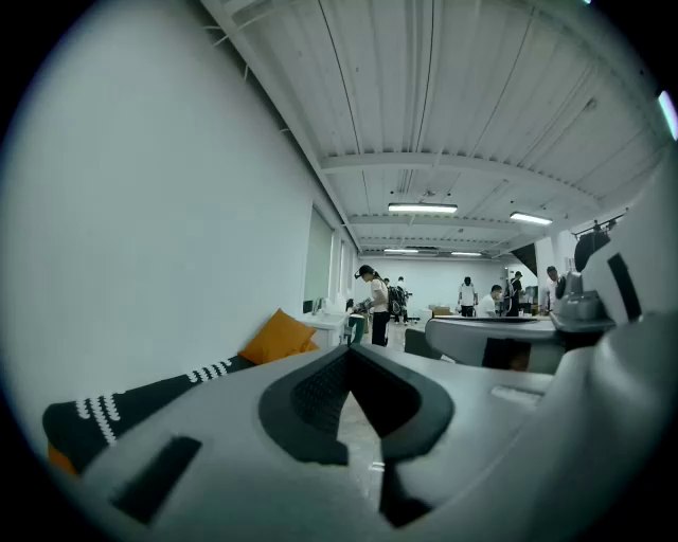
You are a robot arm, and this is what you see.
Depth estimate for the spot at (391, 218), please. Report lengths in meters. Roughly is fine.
About 3.4 m from the camera.
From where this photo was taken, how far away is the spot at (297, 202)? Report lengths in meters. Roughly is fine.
Close to 1.7 m.
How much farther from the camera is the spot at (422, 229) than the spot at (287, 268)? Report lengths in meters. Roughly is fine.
Depth difference is 2.2 m.
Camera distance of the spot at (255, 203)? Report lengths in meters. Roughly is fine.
The camera is 1.1 m from the spot at (255, 203).
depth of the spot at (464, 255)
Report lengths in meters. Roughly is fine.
Somewhere near 4.4 m.
